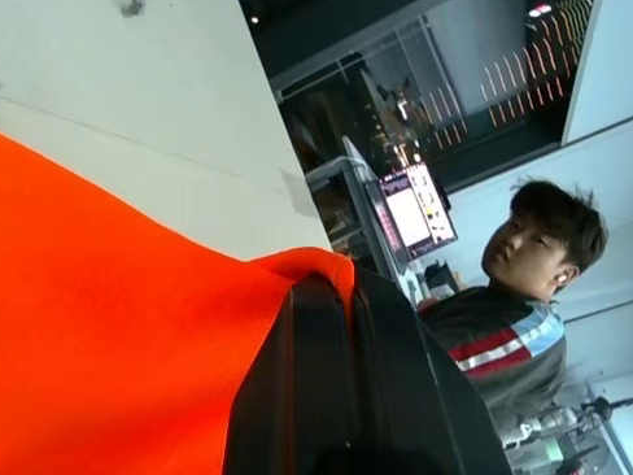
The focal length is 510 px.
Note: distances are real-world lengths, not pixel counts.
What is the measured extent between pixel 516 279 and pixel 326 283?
3.260ft

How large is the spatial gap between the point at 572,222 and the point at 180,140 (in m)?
0.833

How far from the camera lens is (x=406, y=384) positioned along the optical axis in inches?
2.52

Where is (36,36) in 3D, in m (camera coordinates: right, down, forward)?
(-0.154, -0.111, 0.274)

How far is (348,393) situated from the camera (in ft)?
0.213

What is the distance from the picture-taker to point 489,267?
1039 millimetres

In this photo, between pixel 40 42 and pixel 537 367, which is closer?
pixel 40 42

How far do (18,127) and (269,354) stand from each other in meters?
0.219

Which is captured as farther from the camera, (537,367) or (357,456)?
(537,367)

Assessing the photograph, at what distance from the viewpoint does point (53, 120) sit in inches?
10.22

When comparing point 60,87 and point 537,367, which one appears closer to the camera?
point 60,87

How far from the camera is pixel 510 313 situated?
0.931 metres

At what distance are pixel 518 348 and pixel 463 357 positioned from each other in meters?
0.094

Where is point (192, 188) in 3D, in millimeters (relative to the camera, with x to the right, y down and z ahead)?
(-93, -37, 381)

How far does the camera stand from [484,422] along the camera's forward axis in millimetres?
63

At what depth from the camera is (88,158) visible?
0.908 ft

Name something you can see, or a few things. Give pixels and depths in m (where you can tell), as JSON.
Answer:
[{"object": "person", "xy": [518, 286], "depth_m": 1.000}, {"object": "orange fabric", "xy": [47, 325]}]

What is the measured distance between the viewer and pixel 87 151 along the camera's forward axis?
278mm
